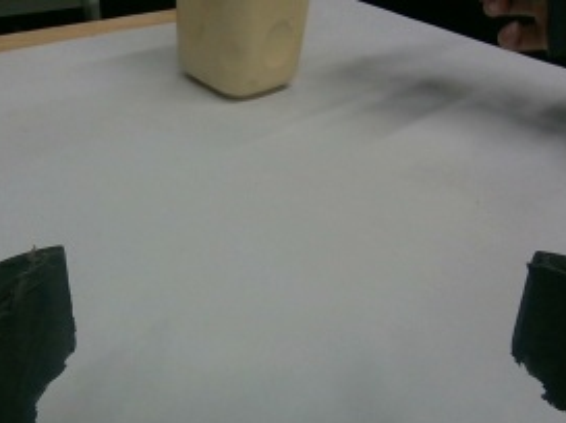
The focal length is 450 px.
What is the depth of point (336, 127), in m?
0.342
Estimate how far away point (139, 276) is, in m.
0.209
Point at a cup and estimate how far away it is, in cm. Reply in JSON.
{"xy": [241, 42], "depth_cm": 32.3}
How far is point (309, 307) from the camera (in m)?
0.206
